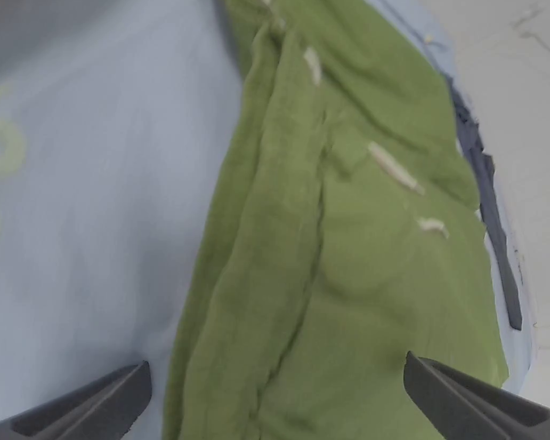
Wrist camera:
**Question:** Which one's further back, the spot at pixel x=127, y=293 or the spot at pixel x=202, y=15?
**Answer:** Between the spot at pixel x=202, y=15 and the spot at pixel x=127, y=293, the one that lies farther from the camera is the spot at pixel x=202, y=15.

**Question:** What's the distance to the spot at pixel x=501, y=99 from the camera position?
**Answer:** From the viewpoint of this photo, the spot at pixel x=501, y=99 is 36.2 inches away.

**Question:** For the spot at pixel x=161, y=174 and the spot at pixel x=207, y=57, whose distance to the camera is larger?
**Answer:** As for the spot at pixel x=161, y=174 and the spot at pixel x=207, y=57, the farther away is the spot at pixel x=207, y=57.

**Question:** How far from the camera would you say the spot at pixel x=82, y=19 is?
**Answer:** The z-distance from the camera to the spot at pixel x=82, y=19 is 3.7 inches.

